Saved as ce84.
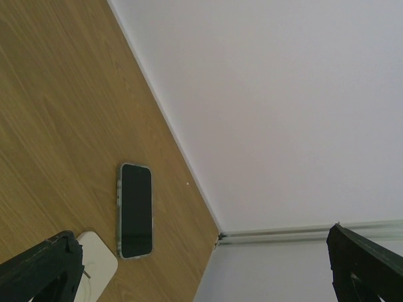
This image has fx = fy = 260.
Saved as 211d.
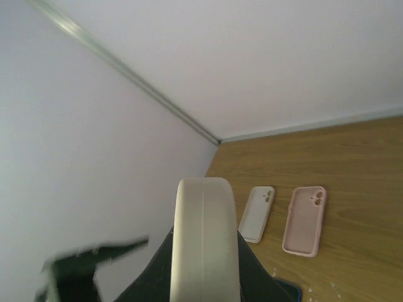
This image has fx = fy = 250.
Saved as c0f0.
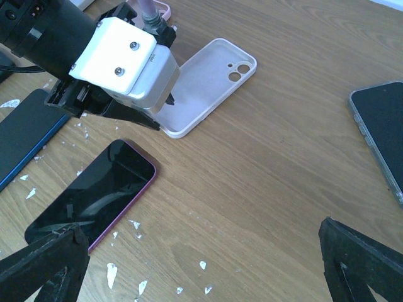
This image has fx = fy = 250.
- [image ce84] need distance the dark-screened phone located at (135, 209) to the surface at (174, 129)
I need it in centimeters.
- Around 23 centimeters.
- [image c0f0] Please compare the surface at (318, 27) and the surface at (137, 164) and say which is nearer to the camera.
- Should be the surface at (137, 164).
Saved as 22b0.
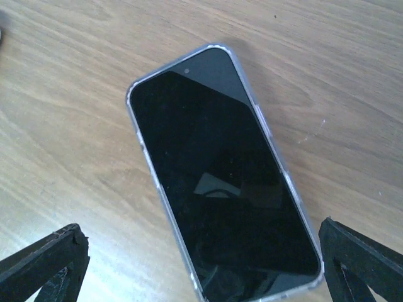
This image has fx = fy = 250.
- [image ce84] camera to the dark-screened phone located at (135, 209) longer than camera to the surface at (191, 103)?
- no
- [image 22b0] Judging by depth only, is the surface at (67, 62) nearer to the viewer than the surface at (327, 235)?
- no
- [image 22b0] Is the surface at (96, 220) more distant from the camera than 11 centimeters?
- yes
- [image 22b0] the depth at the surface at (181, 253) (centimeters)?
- It's roughly 15 centimeters from the lens.
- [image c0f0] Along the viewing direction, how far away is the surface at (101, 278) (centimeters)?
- The camera is 24 centimeters from the surface at (101, 278).
